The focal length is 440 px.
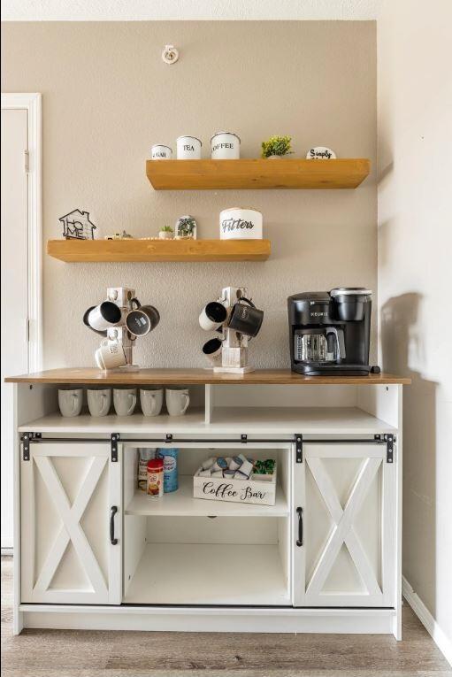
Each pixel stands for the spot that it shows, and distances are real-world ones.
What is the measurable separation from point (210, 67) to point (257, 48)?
0.26 meters

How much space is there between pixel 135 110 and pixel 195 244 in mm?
845

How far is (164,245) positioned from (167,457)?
958 millimetres

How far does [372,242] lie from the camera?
2.25 metres

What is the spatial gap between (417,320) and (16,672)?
6.73 ft

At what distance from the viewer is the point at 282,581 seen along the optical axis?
1.85 m

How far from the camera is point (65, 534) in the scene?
5.67 feet

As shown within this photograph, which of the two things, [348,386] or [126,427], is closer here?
[126,427]

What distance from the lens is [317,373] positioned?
181 cm

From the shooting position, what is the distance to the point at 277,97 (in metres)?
2.25

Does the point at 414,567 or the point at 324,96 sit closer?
the point at 414,567

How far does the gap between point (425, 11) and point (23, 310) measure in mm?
2248

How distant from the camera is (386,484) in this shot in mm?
1704

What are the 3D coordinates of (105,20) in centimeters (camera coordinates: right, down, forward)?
(-61, -162, 224)

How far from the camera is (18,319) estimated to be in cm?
228

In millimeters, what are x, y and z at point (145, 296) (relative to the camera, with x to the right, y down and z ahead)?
(-415, -219, 2262)

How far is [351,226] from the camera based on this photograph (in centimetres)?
225

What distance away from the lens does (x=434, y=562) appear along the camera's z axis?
172cm

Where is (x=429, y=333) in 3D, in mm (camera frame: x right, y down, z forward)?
(824, -21, 1776)

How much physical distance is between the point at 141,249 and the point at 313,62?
1.32m

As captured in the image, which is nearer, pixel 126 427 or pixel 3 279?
pixel 126 427
